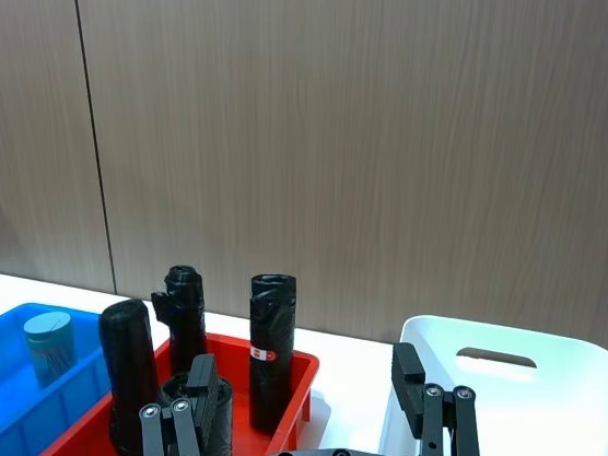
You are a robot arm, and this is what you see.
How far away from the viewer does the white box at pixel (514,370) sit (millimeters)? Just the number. 456
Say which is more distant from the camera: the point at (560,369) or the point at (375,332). point at (375,332)
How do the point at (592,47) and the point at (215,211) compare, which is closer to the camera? point at (592,47)
